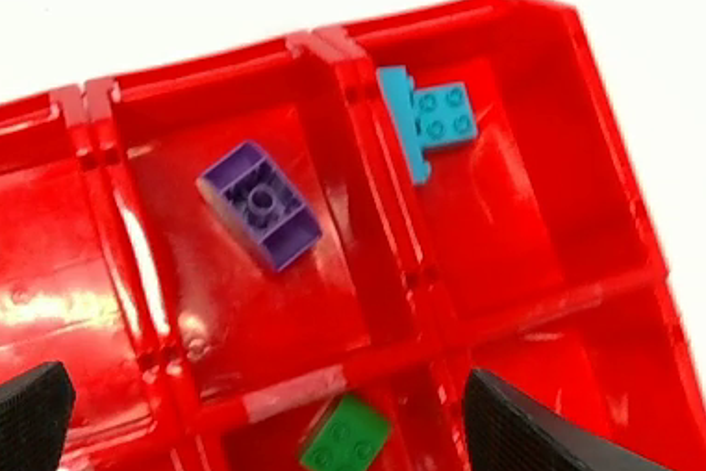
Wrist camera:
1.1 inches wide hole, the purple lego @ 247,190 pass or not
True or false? false
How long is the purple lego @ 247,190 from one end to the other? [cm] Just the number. 6.0
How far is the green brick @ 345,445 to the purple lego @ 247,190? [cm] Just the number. 14.0
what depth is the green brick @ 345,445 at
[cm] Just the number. 37.4
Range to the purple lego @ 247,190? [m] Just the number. 0.363
